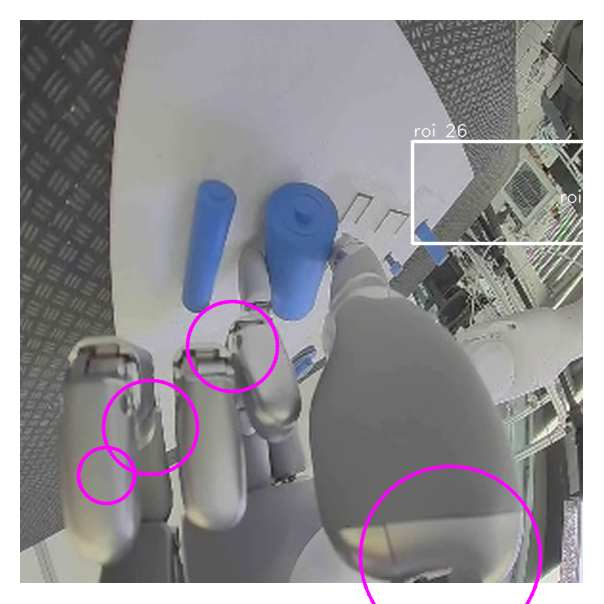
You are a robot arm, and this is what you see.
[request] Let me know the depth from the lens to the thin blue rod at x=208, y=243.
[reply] About 9.0 centimeters
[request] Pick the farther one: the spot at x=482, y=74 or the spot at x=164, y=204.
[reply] The spot at x=482, y=74
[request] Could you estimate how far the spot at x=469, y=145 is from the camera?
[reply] About 21.8 centimeters
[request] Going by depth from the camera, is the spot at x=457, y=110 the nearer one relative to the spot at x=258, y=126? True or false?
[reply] False
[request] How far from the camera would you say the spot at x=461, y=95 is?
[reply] About 14.8 centimeters
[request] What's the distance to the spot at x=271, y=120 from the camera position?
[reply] About 8.9 centimeters
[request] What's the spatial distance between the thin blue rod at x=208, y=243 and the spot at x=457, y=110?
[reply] About 19.8 centimeters
